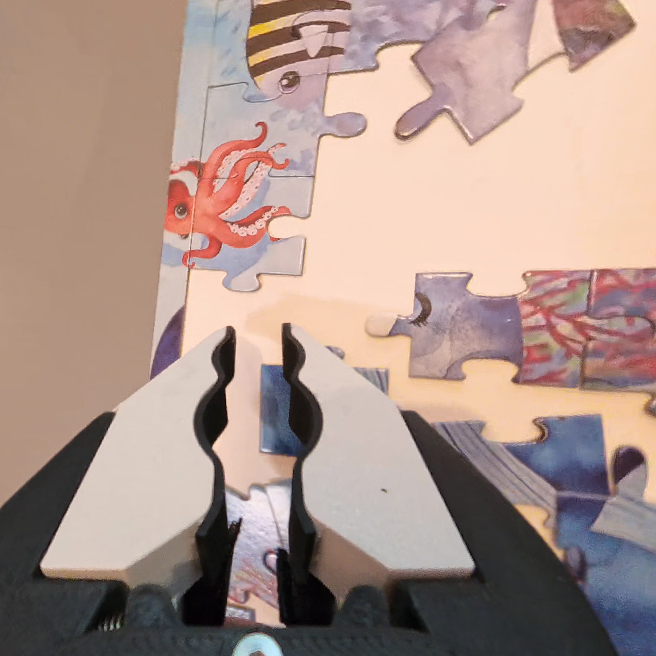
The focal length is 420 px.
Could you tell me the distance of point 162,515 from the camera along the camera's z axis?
6.4cm

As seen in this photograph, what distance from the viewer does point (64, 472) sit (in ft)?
0.227

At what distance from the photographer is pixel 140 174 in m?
0.171

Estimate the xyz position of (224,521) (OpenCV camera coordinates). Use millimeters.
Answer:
(-21, 38, 76)

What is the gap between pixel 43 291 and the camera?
179 mm

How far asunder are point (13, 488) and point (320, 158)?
20.8 centimetres

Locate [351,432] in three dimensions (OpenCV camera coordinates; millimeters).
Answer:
(4, 23, 88)

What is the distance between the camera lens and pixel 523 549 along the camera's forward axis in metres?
0.068

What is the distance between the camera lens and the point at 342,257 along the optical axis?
0.152 metres

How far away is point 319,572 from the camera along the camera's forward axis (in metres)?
0.069

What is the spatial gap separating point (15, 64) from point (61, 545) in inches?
9.04

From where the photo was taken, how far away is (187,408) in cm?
9.0

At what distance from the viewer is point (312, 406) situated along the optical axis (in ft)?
0.318

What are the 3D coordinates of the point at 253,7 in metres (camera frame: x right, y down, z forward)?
(-0.030, -0.115, 0.164)

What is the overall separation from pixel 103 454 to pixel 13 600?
0.029 m
